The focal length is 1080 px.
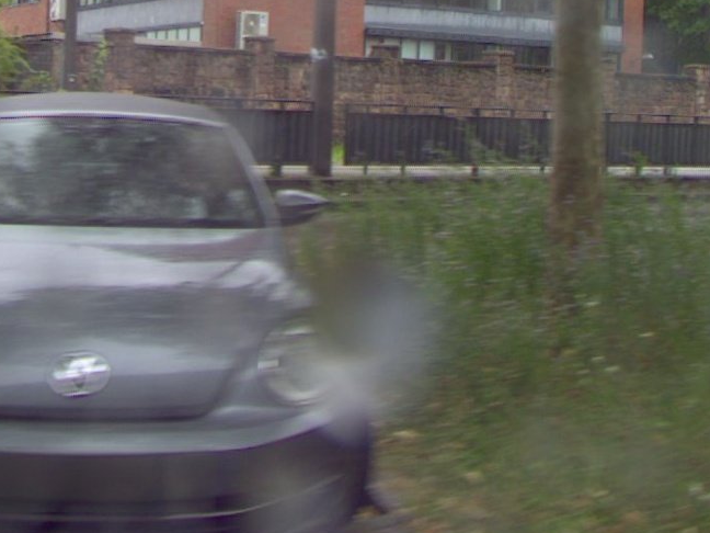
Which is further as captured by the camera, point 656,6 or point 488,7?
point 656,6

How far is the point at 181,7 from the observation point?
109 feet

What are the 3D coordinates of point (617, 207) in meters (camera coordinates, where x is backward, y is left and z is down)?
(-6.47, -1.43, -0.34)

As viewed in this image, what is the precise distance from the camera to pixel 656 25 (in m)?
49.6

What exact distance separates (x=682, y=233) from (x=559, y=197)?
688 millimetres

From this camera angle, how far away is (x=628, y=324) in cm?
648

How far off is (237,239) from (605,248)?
13.1ft

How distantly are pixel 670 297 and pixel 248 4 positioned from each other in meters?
26.3

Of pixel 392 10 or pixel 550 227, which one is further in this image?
pixel 392 10

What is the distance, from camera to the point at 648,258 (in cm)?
628

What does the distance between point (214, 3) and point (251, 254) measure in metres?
29.5

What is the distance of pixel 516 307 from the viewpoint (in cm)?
590

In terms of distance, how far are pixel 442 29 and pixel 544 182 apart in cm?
3189

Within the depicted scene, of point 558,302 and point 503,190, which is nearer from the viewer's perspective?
point 558,302

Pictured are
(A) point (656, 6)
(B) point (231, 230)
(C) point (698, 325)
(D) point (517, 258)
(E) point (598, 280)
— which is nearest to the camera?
(B) point (231, 230)

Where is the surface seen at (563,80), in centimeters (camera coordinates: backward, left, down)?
(-670, -121, -107)

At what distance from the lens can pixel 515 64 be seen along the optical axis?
30.1 meters

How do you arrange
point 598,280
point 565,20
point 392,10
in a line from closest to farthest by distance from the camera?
point 598,280 → point 565,20 → point 392,10

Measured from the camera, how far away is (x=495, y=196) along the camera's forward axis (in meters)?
7.16

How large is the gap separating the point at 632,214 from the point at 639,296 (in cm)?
120

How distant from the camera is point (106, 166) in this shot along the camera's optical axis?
593 cm

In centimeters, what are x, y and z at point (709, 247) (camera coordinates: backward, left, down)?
(-667, -196, -13)

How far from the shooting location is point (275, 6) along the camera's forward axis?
3308 centimetres
